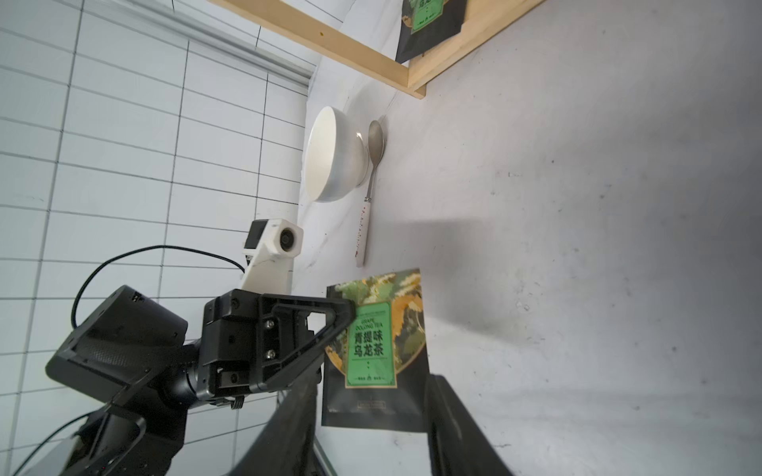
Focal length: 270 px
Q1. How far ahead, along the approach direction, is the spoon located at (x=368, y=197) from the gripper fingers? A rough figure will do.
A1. Something like 28 cm.

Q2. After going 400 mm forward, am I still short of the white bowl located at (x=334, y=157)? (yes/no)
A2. No

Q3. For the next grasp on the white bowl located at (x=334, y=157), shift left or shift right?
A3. Easy: left.

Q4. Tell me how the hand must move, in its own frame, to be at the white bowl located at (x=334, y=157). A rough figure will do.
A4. Shift 5 cm to the left, 3 cm up and 26 cm forward.

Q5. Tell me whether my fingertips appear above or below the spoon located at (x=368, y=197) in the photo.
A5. The fingertips appear below the spoon located at (x=368, y=197) in the photo.

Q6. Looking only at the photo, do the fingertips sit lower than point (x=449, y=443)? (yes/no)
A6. No.

